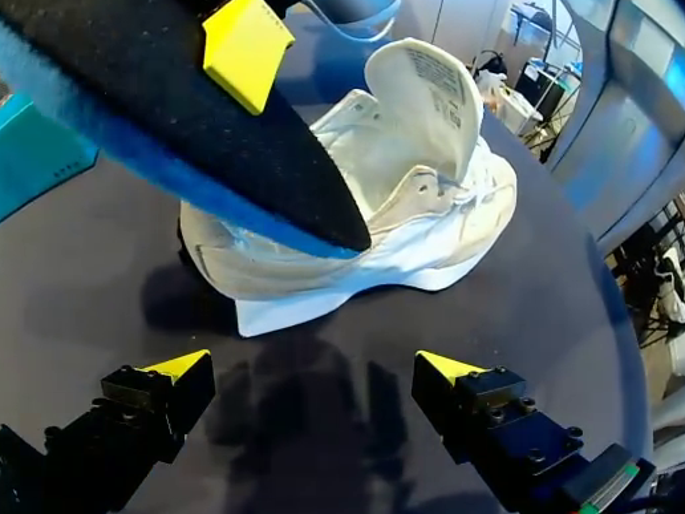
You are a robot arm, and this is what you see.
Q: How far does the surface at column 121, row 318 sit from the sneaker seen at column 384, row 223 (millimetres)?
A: 220
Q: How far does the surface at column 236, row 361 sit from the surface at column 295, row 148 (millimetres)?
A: 161
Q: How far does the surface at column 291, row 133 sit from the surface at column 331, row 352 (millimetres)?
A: 155
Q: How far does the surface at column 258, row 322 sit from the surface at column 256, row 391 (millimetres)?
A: 50
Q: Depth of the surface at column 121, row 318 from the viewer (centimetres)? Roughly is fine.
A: 18
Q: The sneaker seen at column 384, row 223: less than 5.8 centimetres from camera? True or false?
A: False
